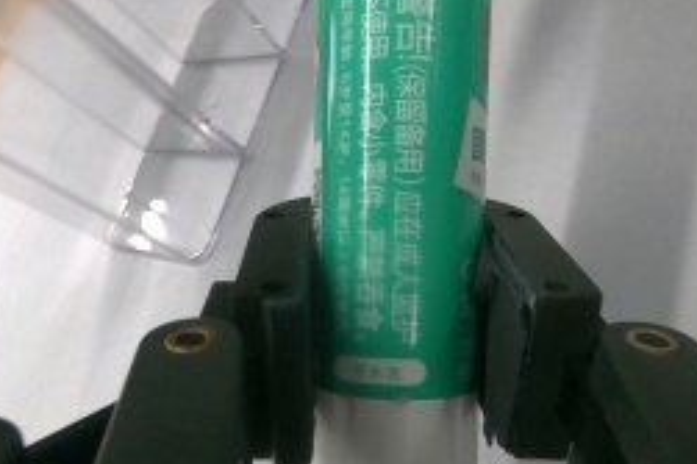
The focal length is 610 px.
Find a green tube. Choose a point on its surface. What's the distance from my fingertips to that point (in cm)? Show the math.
Where the fingertips would meet: at (374, 282), depth ≈ 10.8 cm
Green tube: at (401, 23), depth ≈ 8.5 cm
Ahead = object depth - fingertip depth = 8.5 - 10.8 = -2.3 cm
Right of the fingertips ≈ 0.3 cm
Down from the fingertips ≈ -3.6 cm
Total distance = √(ahead² + right² + down²) = √((-2.3)² + 0.3² + (-3.6)²) = 4.3 cm
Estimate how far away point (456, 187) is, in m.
0.088
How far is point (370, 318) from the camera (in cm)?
9.1
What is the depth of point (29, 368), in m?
0.241
